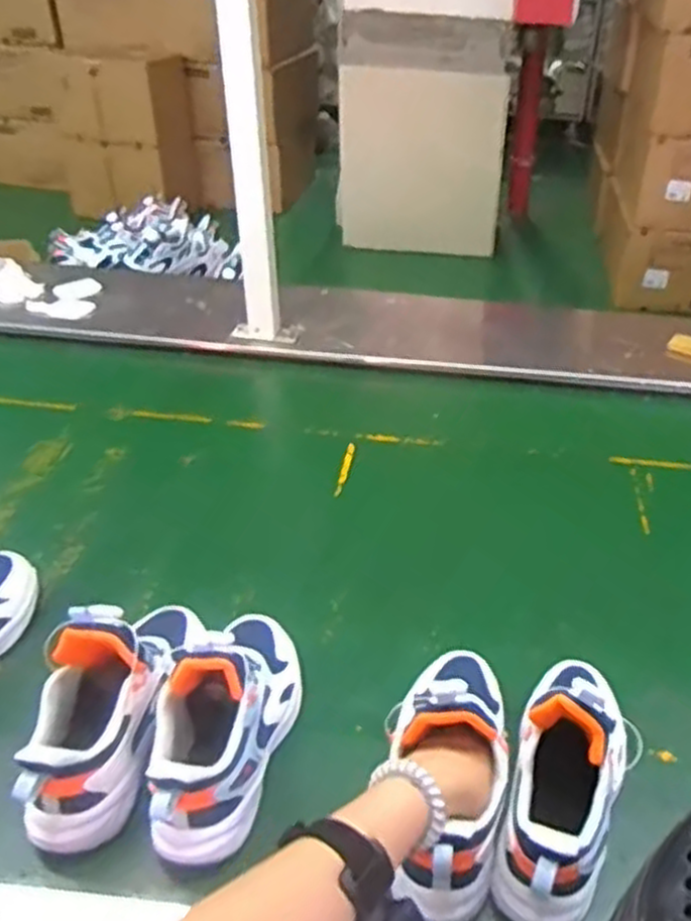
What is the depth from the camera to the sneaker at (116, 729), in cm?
62.3
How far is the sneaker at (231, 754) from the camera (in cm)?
62.6
